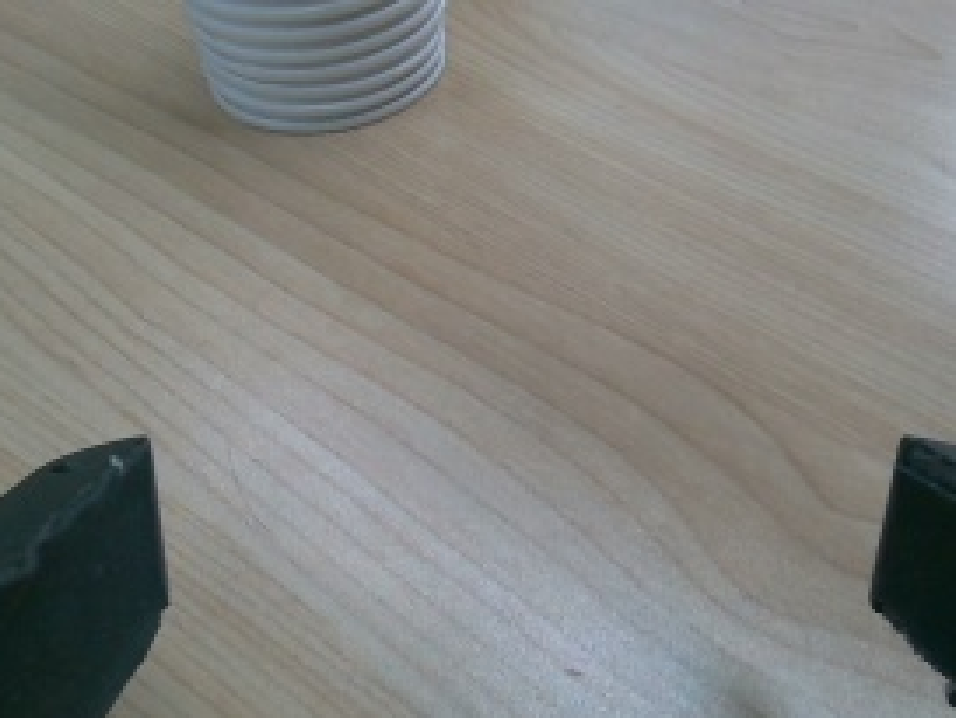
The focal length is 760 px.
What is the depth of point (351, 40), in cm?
19.2
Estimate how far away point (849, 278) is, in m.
0.17
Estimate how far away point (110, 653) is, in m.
0.08
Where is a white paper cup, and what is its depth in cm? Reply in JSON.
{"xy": [320, 64], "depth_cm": 19.5}
